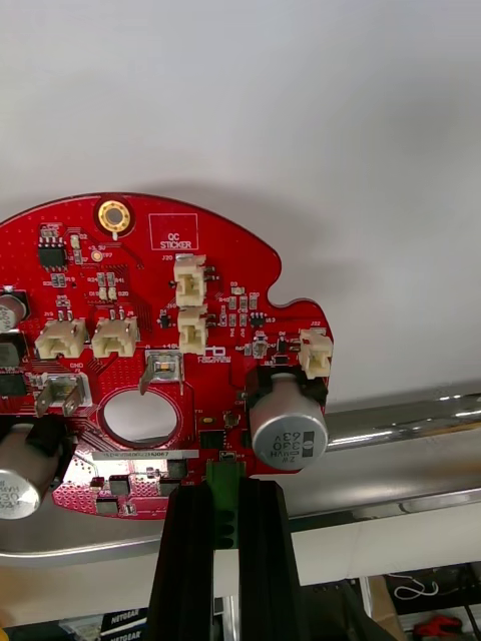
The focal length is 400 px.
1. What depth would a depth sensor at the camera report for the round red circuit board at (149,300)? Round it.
The camera is separated from the round red circuit board at (149,300) by 4 inches.
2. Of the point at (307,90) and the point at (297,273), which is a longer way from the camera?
Of the point at (307,90) and the point at (297,273), the more distant from the viewpoint is the point at (297,273).
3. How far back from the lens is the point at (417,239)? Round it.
Measured from the camera, the point at (417,239) is 4 inches away.
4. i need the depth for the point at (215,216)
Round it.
Seen from the camera, the point at (215,216) lies at a depth of 3 inches.
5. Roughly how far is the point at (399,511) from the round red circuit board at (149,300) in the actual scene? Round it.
The actual distance between the point at (399,511) and the round red circuit board at (149,300) is close to 5 inches.
